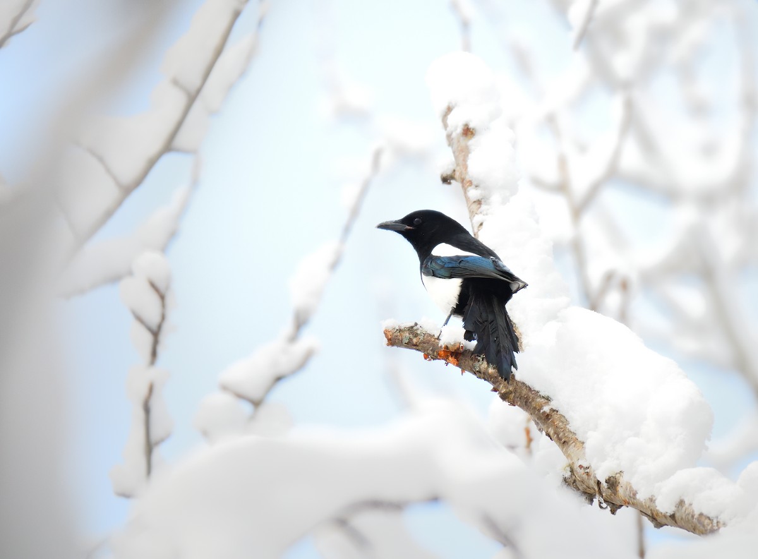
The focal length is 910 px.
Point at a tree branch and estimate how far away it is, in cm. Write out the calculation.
Pixel: (554, 431)
Edge pixels: (398, 326), (707, 533)
Apparent size = sqrt((707 - 398)^2 + (533 - 326)^2) = 372 px
True size: about 38.1 cm
Depth = focal length * true size / apparent size = 910 * 38.1 / 372 = 93.2 cm
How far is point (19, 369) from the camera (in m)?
0.920
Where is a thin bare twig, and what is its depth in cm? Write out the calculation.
Pixel: (336, 261)
Edge pixels: (252, 417), (379, 147)
Apparent size = sqrt((379 - 252)^2 + (417 - 147)^2) = 298 px
True size: about 41.5 cm
Depth = focal length * true size / apparent size = 910 * 41.5 / 298 = 126.7 cm
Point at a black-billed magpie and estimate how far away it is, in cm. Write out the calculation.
Pixel: (465, 282)
Edge pixels: (416, 211), (518, 367)
Apparent size = sqrt((518 - 416)^2 + (367 - 211)^2) = 186 px
True size: about 23.2 cm
Depth = focal length * true size / apparent size = 910 * 23.2 / 186 = 113.5 cm
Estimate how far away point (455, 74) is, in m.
1.283
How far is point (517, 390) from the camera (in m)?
0.983
